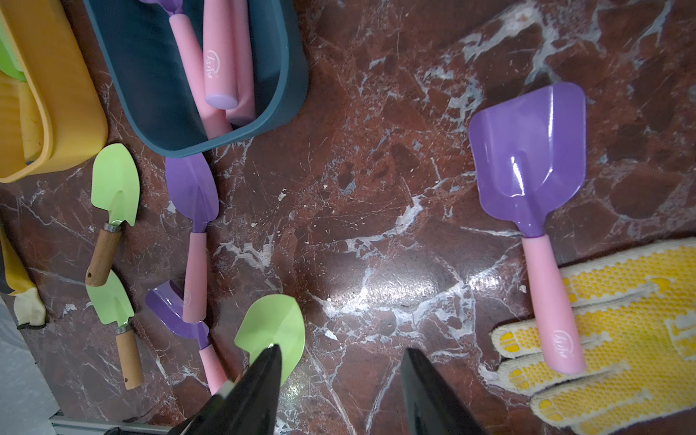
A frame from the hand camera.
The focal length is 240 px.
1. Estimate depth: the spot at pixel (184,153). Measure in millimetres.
about 205 mm
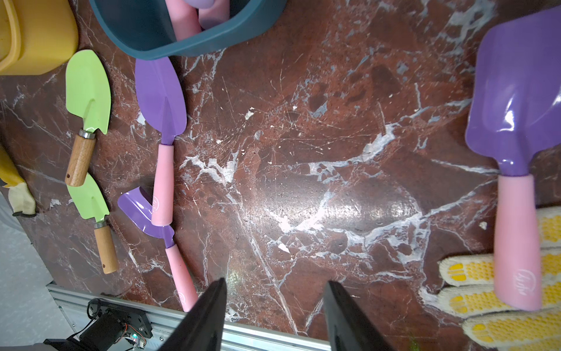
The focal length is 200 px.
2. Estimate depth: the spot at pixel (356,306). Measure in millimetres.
about 75 mm
